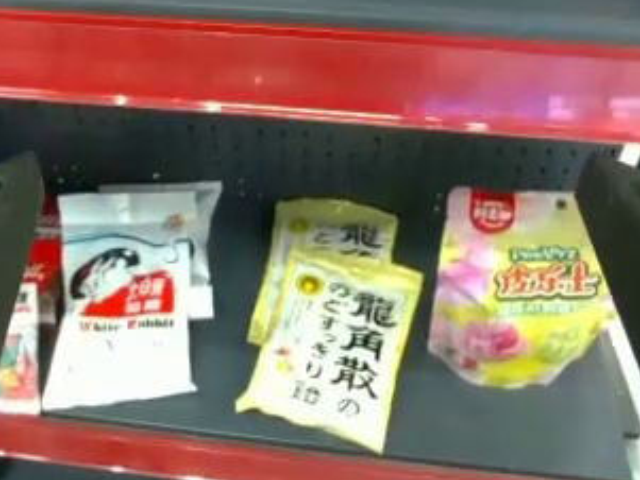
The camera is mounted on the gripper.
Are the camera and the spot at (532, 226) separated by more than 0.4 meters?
Yes
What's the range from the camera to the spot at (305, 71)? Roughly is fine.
30 centimeters, roughly.
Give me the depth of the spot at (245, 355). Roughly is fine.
Around 68 centimeters.
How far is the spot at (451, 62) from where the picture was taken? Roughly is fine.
Roughly 30 centimeters.
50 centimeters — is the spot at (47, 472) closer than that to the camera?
No
